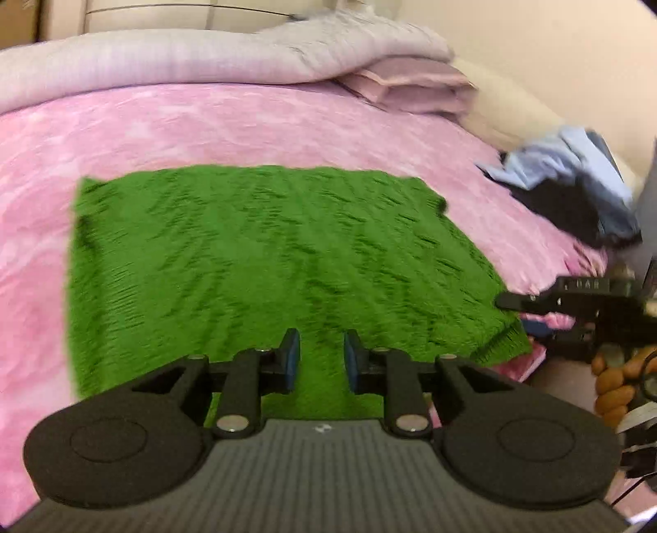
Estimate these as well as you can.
Query: Using depth, how far is point <454, 320> from point <305, 96>, in m? Return JSON.
Result: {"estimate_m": 0.689}
Query: Quick sanity check: point <377, 223> more than 0.1 metres out from the camera? Return JSON.
Result: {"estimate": true}
Query: Which is closer: point <193, 195>, point <298, 183>? Return JSON.
Result: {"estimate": "point <193, 195>"}
Query: Which is closer: point <299, 186>, point <454, 320>? Return JSON.
Result: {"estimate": "point <454, 320>"}
